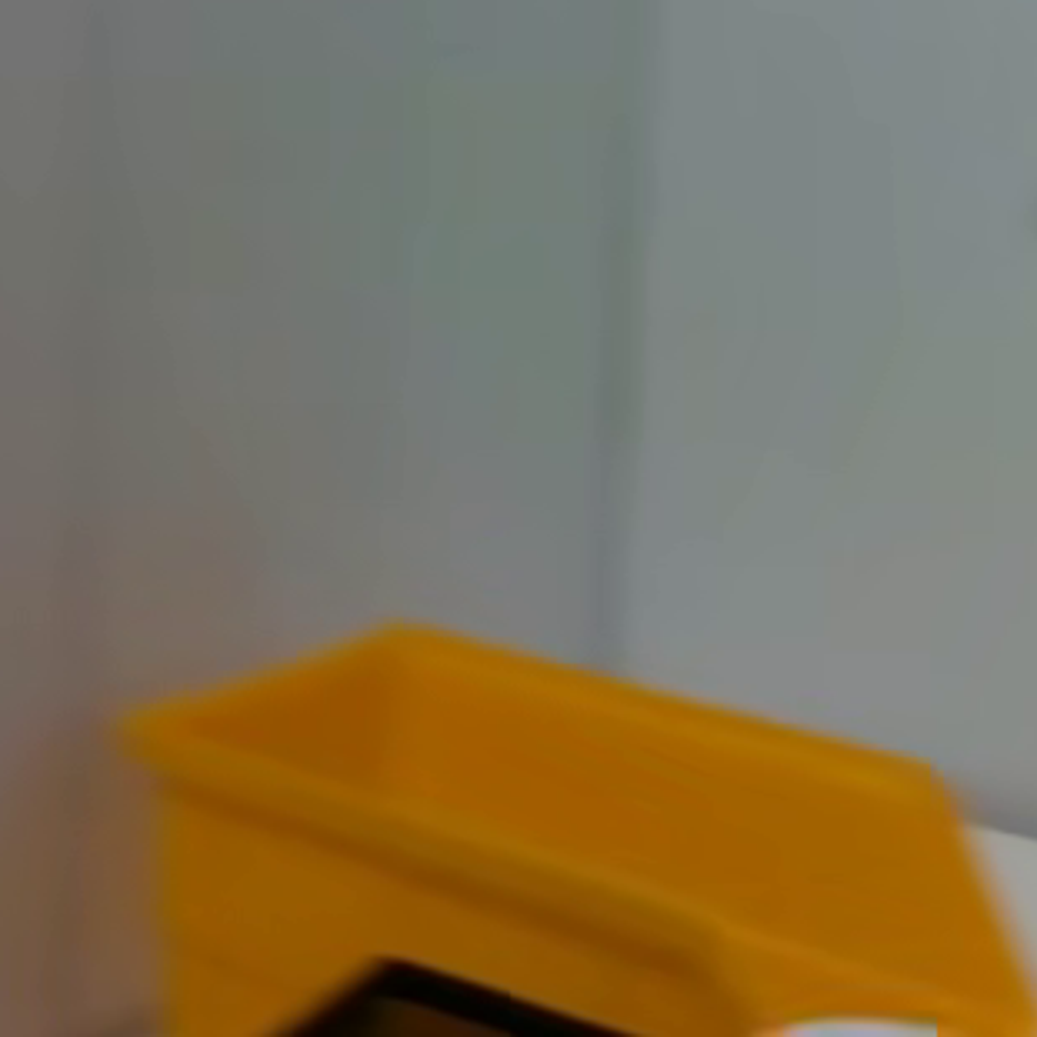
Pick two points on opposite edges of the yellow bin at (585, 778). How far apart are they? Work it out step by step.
Real size ≈ 21.9 cm
Opposite edges: (161, 831), (965, 831)
Apparent size = 965 - 161 = 804 px
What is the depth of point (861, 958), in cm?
57.5
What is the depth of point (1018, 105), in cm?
85.0
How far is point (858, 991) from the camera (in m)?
0.570
